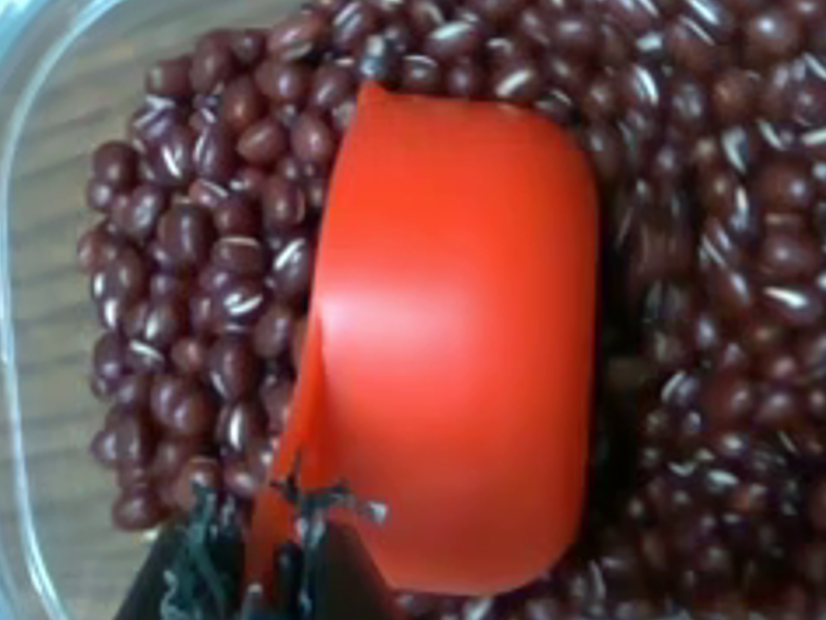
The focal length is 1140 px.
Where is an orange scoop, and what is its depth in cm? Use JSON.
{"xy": [435, 422], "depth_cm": 11.9}
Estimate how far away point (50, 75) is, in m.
0.157
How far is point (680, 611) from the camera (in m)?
0.144
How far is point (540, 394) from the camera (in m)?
0.121
